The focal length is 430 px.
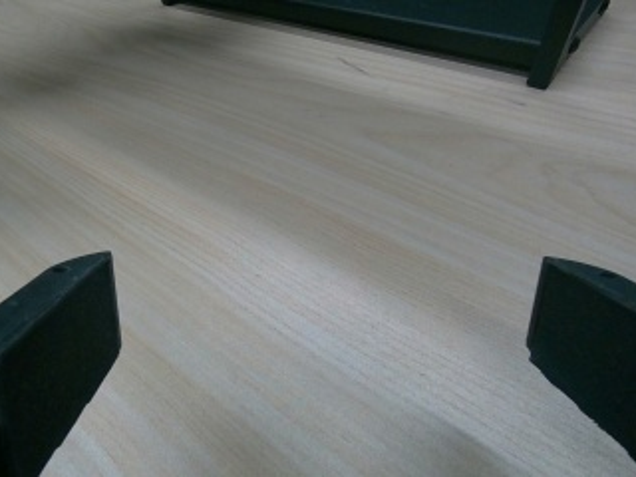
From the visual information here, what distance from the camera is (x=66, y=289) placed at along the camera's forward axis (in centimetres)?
6.7

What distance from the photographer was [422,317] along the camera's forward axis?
5.46 inches

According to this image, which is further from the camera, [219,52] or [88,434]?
[219,52]

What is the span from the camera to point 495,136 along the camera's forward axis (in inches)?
7.88

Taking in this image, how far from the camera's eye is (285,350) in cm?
13.2

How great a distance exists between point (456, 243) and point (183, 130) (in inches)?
5.69

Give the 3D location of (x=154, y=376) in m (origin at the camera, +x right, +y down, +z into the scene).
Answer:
(-0.050, 0.042, 0.127)

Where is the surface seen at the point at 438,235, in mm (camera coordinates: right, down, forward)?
(43, -1, 162)

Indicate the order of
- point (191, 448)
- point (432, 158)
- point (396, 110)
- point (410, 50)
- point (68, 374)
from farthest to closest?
1. point (410, 50)
2. point (396, 110)
3. point (432, 158)
4. point (191, 448)
5. point (68, 374)

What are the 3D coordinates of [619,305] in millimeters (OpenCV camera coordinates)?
(48, 11, 74)

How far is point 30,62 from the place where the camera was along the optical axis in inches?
11.43

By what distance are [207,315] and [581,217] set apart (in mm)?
138

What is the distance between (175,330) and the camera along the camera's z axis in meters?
0.138

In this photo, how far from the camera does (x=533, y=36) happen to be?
22.2 cm

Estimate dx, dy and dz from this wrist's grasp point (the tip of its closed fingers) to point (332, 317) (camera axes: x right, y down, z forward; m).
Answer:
(0.005, 0.017, 0.027)

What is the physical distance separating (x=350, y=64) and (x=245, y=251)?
14.9 cm

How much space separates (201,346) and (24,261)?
8.8cm

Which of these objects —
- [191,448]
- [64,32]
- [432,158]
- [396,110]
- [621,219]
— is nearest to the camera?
[191,448]

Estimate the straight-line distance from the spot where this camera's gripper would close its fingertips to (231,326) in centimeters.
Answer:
4.3

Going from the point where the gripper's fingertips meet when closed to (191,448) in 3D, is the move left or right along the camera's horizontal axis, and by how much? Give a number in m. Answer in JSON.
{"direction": "left", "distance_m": 0.033}

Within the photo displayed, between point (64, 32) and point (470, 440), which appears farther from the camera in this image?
point (64, 32)

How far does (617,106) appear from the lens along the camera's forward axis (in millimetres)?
210

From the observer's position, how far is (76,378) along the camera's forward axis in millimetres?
69

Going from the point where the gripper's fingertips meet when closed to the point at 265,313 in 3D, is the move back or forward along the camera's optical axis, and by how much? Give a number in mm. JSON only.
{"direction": "forward", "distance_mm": 29}

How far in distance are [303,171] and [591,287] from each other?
0.129m

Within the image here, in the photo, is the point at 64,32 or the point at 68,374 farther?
the point at 64,32

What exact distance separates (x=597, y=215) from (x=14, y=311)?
0.592 feet
